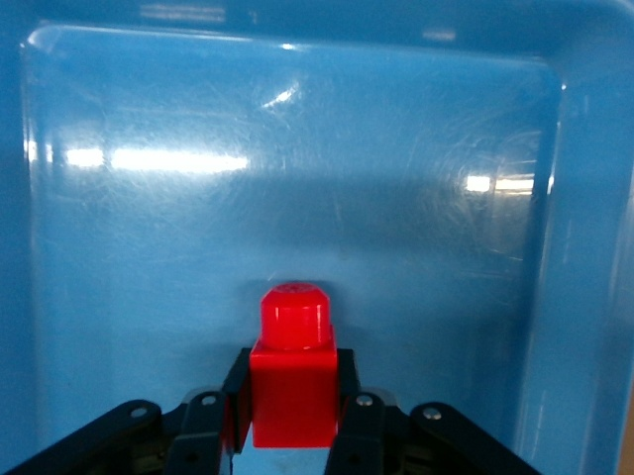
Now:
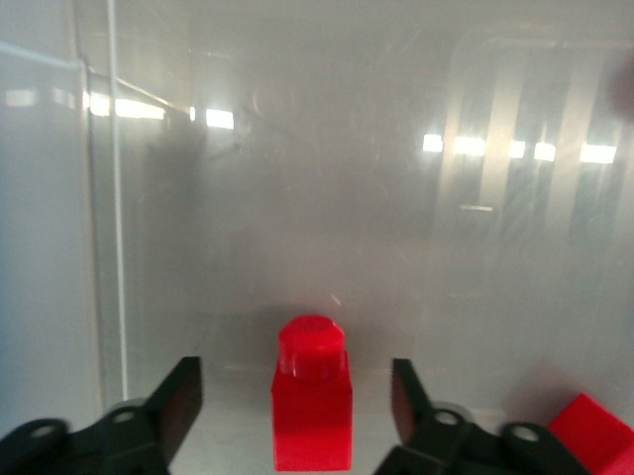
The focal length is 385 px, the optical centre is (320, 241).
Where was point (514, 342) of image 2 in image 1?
out of view
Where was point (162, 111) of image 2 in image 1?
out of view
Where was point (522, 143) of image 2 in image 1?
out of view
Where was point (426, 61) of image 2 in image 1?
out of view
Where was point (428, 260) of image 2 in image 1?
out of view
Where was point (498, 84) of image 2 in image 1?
out of view
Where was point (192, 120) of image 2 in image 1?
out of view
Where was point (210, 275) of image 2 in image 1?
out of view
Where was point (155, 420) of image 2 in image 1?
on the gripper
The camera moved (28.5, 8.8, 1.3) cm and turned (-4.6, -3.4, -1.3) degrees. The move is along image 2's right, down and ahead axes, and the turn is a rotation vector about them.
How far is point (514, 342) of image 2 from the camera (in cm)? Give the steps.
Match in image 1: out of view, so can't triangulate
Depth ≈ 17.7 cm
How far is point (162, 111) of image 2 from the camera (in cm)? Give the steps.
Match in image 1: out of view, so can't triangulate
Depth ≈ 15.6 cm
